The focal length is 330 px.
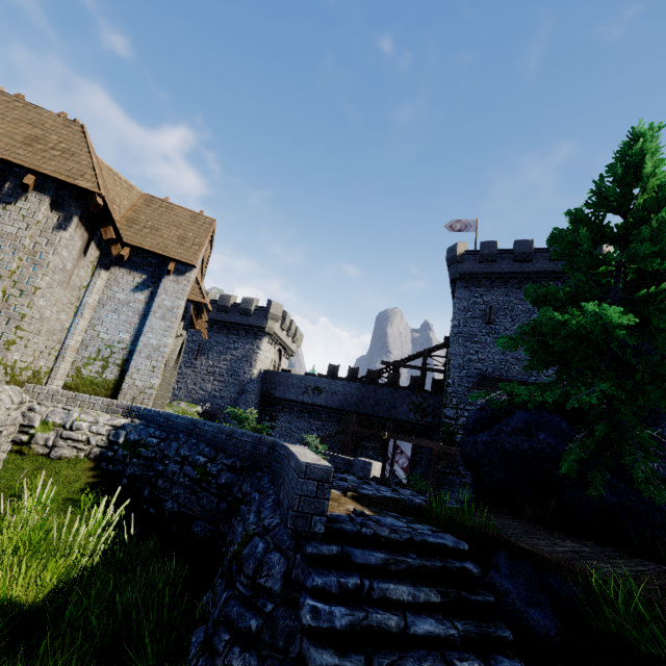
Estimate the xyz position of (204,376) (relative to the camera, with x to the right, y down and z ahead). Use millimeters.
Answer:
(-12772, 4292, 33094)

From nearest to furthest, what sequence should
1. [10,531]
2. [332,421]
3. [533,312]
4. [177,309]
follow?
1. [10,531]
2. [177,309]
3. [533,312]
4. [332,421]

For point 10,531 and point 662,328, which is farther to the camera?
point 662,328

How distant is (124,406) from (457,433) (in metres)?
22.4

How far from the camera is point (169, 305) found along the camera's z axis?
12297 mm

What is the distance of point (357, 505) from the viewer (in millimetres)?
5406

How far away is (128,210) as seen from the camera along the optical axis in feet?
42.8

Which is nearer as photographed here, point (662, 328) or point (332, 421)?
point (662, 328)

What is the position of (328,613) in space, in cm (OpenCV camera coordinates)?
(-4, 267, 317)

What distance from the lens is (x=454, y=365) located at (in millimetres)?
26734

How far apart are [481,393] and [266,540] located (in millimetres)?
6439

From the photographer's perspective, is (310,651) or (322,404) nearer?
(310,651)

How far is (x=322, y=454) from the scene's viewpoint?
50.1 ft

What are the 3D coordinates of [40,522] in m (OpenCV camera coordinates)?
(-5.51, 3.57, 6.26)

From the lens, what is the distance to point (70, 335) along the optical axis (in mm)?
10922

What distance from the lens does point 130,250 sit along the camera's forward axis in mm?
12023

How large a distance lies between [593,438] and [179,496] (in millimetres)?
8470

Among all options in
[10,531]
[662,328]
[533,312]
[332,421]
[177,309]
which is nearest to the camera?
[10,531]

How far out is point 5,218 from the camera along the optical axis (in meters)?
8.44

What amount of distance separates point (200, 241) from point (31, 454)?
8889 millimetres

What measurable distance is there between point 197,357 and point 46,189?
2630cm

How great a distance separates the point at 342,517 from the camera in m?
4.61

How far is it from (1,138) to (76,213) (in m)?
2.55
